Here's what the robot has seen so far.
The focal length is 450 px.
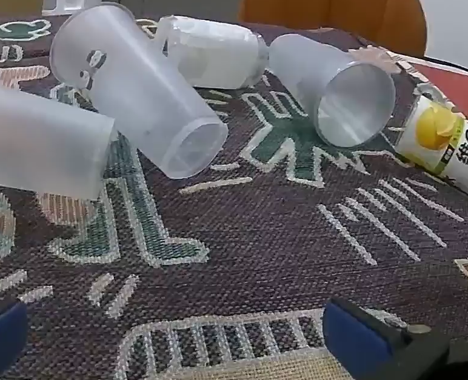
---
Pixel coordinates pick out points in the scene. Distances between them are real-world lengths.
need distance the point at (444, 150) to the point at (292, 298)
216 millimetres
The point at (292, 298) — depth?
260 millimetres
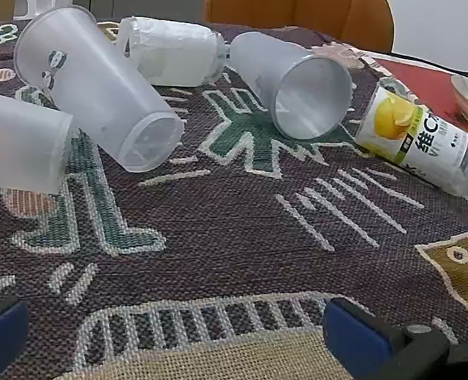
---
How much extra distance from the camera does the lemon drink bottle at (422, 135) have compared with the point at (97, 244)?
123 millimetres
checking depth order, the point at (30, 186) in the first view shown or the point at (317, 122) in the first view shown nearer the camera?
the point at (30, 186) in the first view shown
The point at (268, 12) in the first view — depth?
806 millimetres
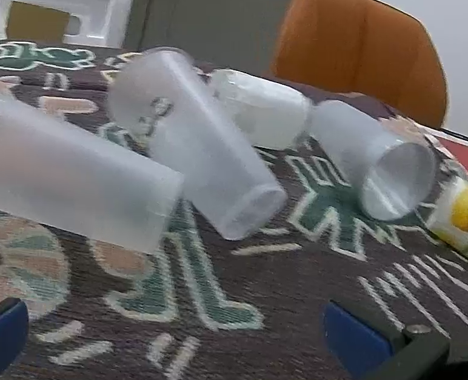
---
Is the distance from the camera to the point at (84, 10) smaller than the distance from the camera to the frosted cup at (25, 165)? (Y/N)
N
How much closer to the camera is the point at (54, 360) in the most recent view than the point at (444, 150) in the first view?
176 millimetres
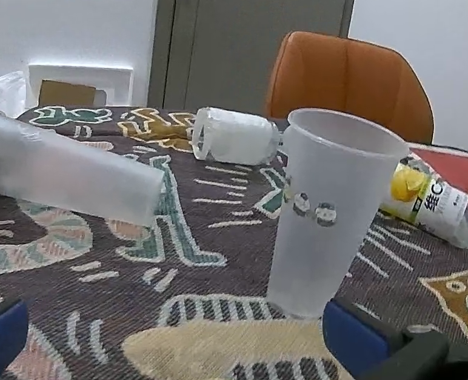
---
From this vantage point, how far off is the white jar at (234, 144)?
562 millimetres
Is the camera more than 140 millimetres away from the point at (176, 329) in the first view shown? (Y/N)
Y
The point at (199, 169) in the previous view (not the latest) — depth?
306 millimetres
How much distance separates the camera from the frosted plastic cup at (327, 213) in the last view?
288 millimetres
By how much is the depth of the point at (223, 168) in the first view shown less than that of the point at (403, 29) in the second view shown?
896 millimetres
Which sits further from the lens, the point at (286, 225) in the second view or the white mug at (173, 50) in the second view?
the white mug at (173, 50) in the second view
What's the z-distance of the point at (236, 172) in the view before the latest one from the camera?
298 millimetres
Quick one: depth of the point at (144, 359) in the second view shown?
211 millimetres
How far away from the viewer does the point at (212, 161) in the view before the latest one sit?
304 millimetres
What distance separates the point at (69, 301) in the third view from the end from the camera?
226 millimetres
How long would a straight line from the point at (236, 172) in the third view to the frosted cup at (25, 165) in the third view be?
134 millimetres
